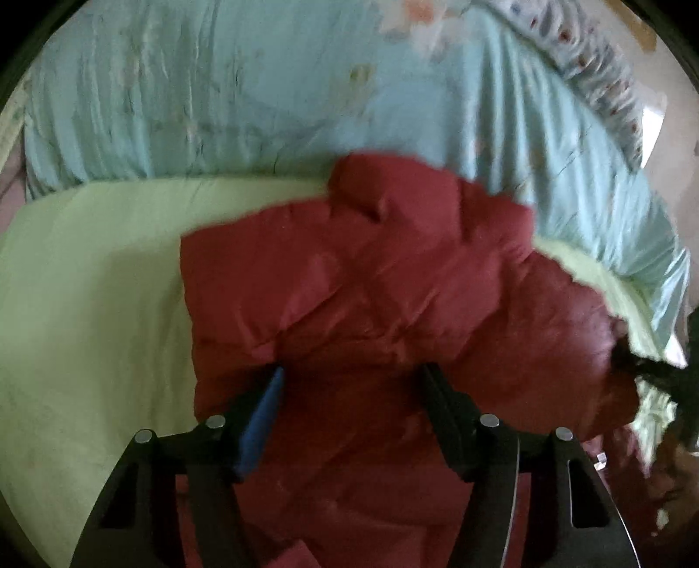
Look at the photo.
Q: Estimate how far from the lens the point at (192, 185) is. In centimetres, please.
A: Approx. 24 cm.
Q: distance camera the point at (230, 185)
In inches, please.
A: Approx. 10 in.
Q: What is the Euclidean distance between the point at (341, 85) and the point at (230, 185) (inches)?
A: Approx. 6 in.
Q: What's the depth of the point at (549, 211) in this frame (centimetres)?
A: Approx. 31 cm.
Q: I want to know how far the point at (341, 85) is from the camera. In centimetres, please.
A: Approx. 23 cm.
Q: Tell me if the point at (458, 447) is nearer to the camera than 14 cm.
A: Yes.
